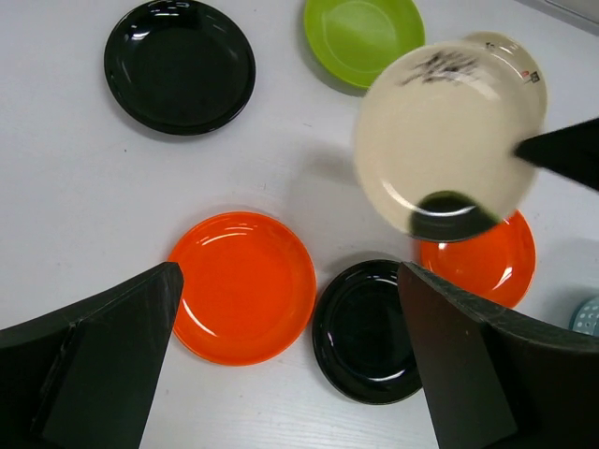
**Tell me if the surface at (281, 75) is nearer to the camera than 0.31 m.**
no

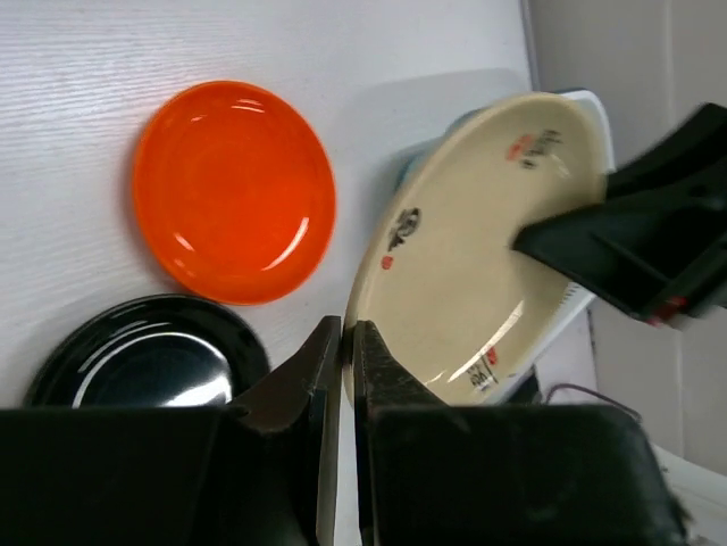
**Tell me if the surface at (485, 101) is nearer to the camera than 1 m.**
yes

